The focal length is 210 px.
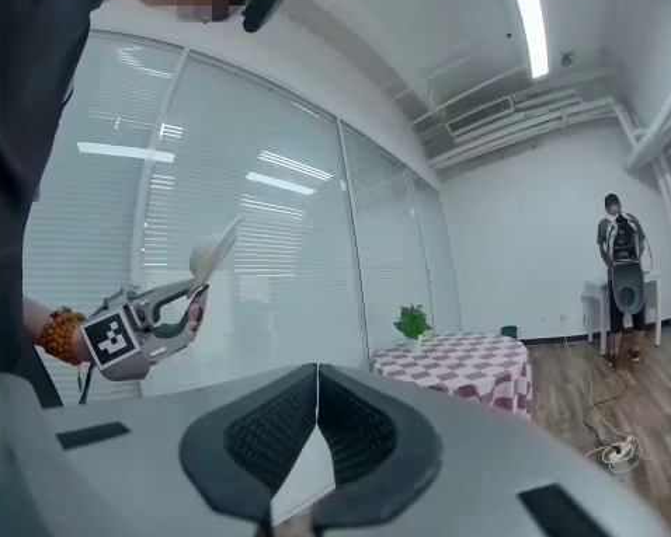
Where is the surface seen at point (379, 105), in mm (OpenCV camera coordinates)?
(512, -1802, 2003)

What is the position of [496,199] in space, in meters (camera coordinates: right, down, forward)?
(2.199, -0.922, 2.466)

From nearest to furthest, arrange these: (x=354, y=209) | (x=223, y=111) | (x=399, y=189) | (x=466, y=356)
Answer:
(x=223, y=111), (x=466, y=356), (x=354, y=209), (x=399, y=189)

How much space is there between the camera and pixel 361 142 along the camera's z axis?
1.583 metres

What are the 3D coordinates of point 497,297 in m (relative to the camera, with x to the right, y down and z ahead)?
(2.159, 0.396, 2.470)

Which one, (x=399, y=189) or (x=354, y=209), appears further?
(x=399, y=189)

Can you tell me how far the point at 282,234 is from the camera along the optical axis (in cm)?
95.1

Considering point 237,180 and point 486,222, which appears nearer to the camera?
point 237,180

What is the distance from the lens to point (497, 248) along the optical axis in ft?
8.113

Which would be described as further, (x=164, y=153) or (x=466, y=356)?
(x=466, y=356)

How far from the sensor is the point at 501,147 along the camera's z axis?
236.7cm

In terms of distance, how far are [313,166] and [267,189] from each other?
0.379 m

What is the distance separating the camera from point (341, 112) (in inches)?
56.55

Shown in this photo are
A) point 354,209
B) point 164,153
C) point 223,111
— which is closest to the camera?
point 164,153

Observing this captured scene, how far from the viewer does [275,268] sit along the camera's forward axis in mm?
901

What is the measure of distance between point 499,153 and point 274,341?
11.746 ft

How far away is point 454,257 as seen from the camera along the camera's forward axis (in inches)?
110.01

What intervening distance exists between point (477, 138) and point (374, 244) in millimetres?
2302

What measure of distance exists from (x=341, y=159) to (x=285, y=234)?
0.751 meters

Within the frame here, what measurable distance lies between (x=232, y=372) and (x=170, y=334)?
614 mm

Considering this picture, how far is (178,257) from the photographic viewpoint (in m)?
0.631

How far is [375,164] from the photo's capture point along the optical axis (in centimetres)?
167.1
